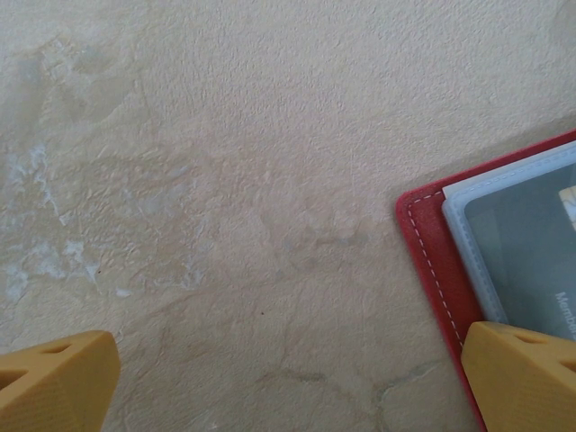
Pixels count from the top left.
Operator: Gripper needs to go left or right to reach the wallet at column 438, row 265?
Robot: right
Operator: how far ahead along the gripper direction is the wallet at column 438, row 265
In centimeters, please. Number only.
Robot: 1.2
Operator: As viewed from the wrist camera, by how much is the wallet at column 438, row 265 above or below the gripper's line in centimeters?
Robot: up by 1.6
